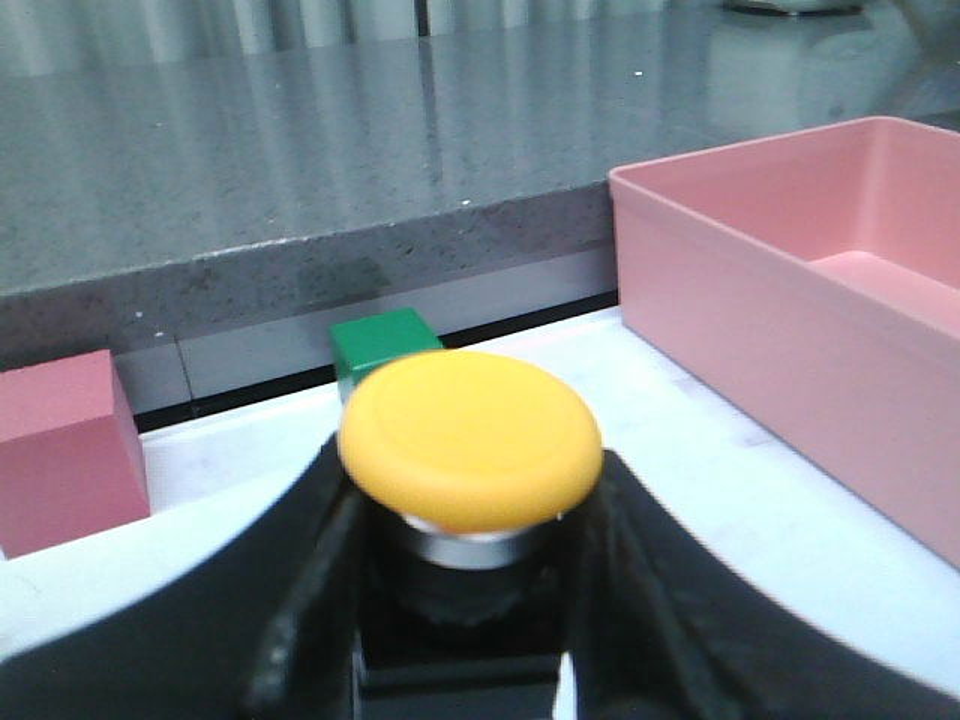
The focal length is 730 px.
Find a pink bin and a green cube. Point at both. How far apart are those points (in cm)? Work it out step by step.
Pink bin: at (788, 263), depth ≈ 32.4 cm
Green cube: at (371, 341), depth ≈ 38.1 cm
Offset in the image plane ≈ 19.5 cm
Depth offset = 38.1 - 32.4 = 5.7 cm
Distance = √(offset in the image plane² + depth offset²) = √(19.5² + 5.7²) = 20.3 cm
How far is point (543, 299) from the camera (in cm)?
47.7
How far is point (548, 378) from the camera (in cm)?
11.8
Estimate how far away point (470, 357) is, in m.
0.121
